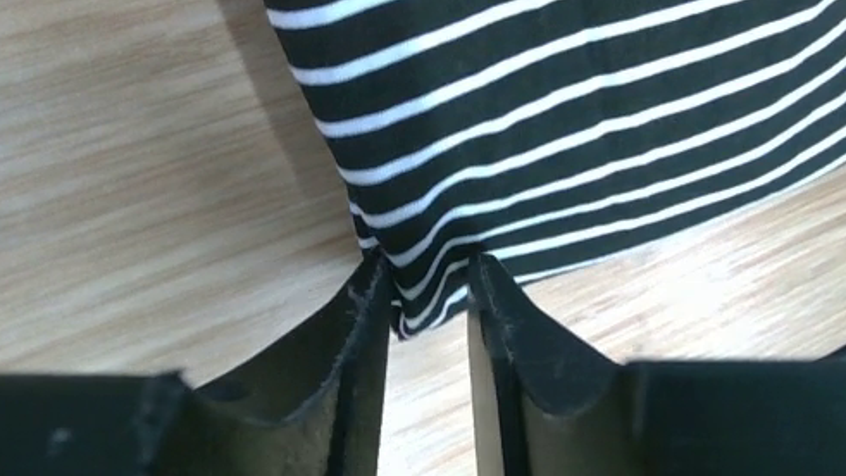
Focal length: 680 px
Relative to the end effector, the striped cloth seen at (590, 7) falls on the right.
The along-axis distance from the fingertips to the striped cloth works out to 0.032 m.
